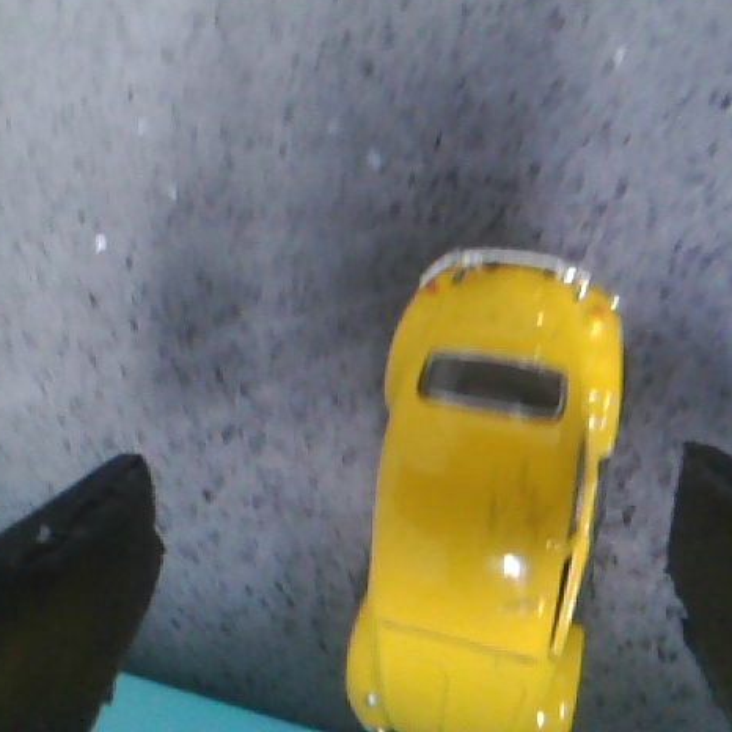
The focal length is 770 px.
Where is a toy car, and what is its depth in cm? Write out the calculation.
Location: (506, 354)
Edges: (377, 481), (595, 510)
Span in pixels = √((595 − 377)² + (510 − 481)²) = 220 px
True span ≈ 3.5 cm
Distance = focal length × true span ÷ span in pixels = 770 × 3.5 ÷ 220 = 12.2 cm
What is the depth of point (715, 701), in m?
0.094
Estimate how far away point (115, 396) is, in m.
0.188
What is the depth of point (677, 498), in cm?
10.5
